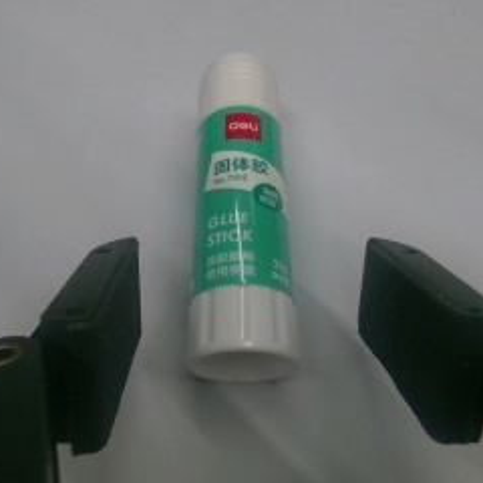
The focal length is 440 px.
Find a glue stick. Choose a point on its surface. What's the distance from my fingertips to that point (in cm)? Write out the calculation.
Where the fingertips would meet: pixel (239, 267), depth ≈ 11.2 cm
Glue stick: pixel (242, 325), depth ≈ 8.8 cm
Forward = object depth - fingertip depth = 8.8 - 11.2 = -2.4 cm
Right of the fingertips ≈ -0.1 cm
Down from the fingertips ≈ 1.0 cm
Straight-line distance = √(forward² + right² + down²) = √((-2.4)² + (-0.1)² + 1.0²) = 2.6 cm
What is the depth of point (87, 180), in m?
0.145
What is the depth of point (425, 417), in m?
0.074
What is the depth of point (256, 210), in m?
0.104
